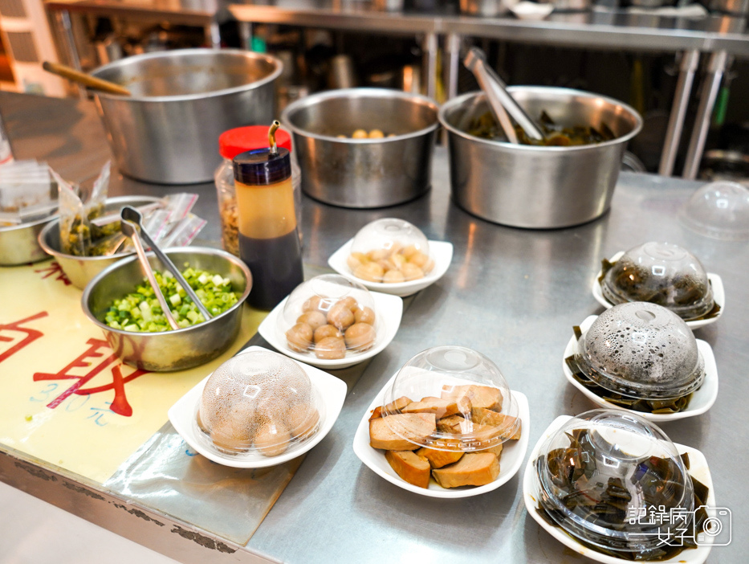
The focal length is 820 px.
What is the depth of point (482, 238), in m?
0.985
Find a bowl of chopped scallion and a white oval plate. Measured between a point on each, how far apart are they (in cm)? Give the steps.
Bowl of chopped scallion: pixel (148, 319), depth ≈ 78.8 cm
White oval plate: pixel (253, 459), depth ≈ 65.2 cm
Gap in the image plane ≈ 16.0 cm
Depth gap = 78.8 − 65.2 = 13.6 cm
Total distance = √(gap in the image plane² + depth gap²) = √(16.0² + 13.6²) = 21.0 cm
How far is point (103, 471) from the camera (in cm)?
67.5
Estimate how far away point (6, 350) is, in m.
0.792
